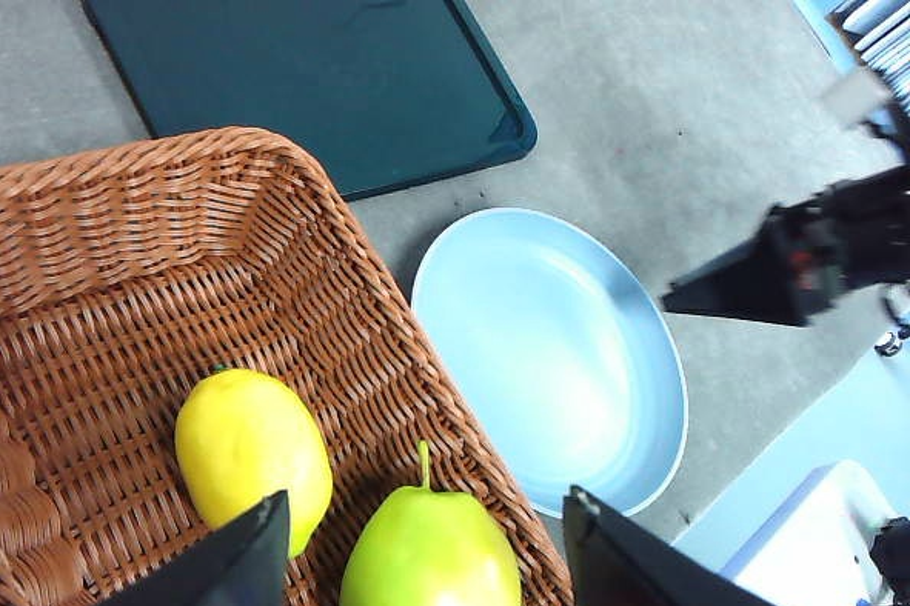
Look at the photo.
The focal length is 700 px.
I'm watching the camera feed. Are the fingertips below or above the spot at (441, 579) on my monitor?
Above

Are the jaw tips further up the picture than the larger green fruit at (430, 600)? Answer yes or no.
Yes

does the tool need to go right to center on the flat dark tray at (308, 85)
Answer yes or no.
No

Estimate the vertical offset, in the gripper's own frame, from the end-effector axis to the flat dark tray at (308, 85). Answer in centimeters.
8.5 centimeters up

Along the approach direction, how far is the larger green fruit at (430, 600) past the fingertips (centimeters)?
About 10.0 centimeters

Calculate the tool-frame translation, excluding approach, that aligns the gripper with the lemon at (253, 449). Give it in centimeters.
6.7 centimeters to the left, then 5.0 centimeters down

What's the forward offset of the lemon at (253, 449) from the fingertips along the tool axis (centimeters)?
About 12.3 centimeters

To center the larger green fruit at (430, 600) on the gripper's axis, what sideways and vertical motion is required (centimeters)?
0.1 centimeters to the right, then 10.0 centimeters down

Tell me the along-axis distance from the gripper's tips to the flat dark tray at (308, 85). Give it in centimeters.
About 34.7 centimeters

